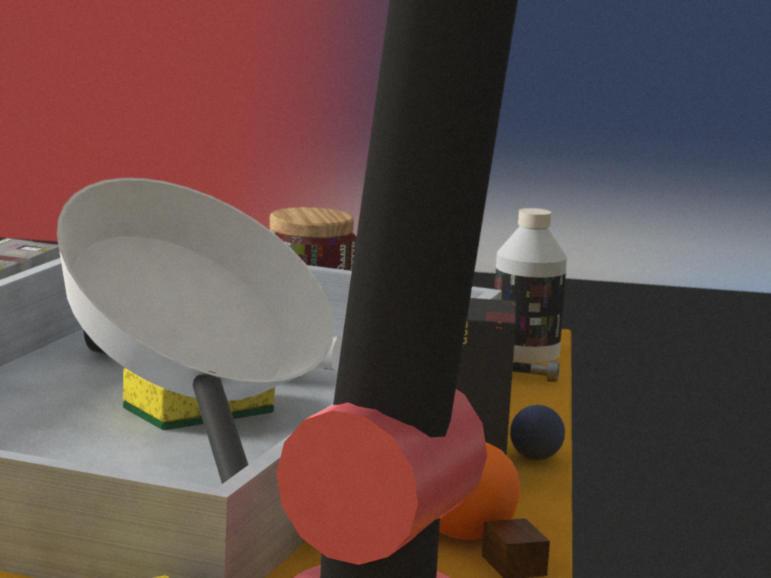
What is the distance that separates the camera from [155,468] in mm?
1280

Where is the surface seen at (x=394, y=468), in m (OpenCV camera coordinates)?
(0.005, 0.095, 0.923)

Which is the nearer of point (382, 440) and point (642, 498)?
point (382, 440)

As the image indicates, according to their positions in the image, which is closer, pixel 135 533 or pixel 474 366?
pixel 135 533

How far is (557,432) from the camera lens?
4.378ft

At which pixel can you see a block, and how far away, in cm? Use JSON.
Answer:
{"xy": [515, 549], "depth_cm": 111.5}

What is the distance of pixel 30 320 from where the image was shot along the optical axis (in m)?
1.554

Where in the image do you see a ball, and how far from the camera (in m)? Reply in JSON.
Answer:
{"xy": [537, 432], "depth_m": 1.329}

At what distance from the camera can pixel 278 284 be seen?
4.840 ft

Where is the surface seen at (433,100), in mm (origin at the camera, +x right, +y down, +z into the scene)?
(24, -97, 889)

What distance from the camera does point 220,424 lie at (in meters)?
1.238

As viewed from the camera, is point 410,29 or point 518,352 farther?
point 518,352

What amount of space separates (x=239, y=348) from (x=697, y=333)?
3.966m

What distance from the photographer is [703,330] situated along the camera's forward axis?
5280 mm

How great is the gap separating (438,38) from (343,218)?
0.806 meters

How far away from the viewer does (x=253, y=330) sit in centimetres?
143.8

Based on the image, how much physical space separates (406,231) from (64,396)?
60.9 centimetres

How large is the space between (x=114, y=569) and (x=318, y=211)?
69.9 centimetres

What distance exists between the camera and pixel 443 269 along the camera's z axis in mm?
918
